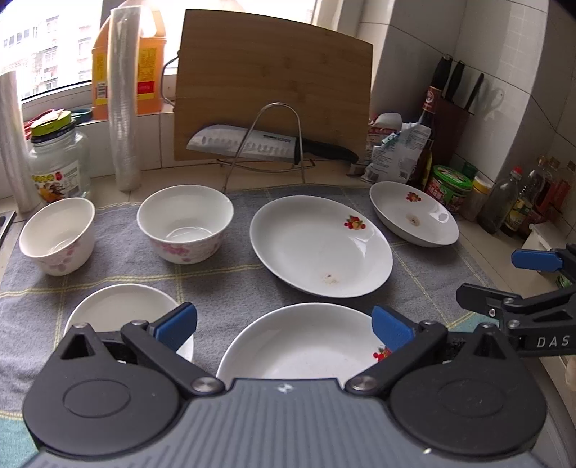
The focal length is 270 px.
depth of the point at <252, 28>: 319 mm
real distance the point at <95, 139> to the point at <150, 123>: 102 mm
range to the point at <278, 207>: 357 mm
farther object (the point at <377, 202> | the point at <177, 188>): The point at <377, 202>
the point at <377, 202> to the point at <193, 175> dist: 330 mm
